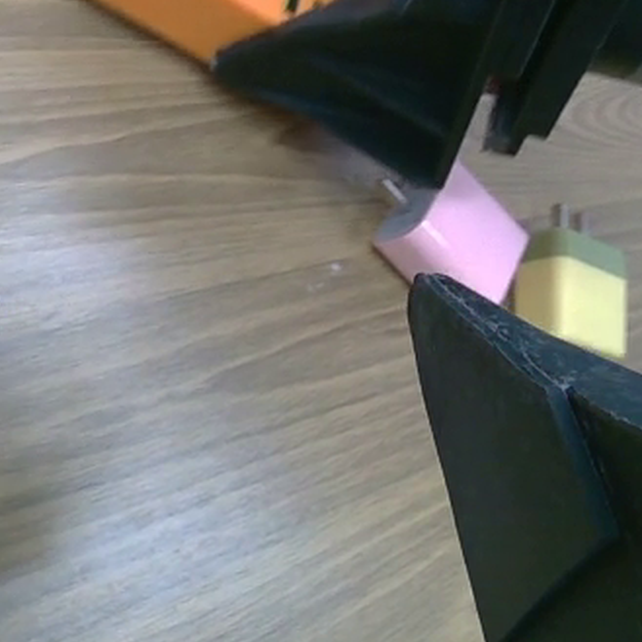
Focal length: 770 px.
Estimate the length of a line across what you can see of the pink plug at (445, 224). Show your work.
Physical size ≈ 5.0 cm
Edges: (394, 212), (525, 243)
Size in pixels = √((525 - 394)² + (243 - 212)²) = 135 px
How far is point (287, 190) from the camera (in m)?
0.26
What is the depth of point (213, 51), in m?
0.24
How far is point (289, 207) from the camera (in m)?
0.26
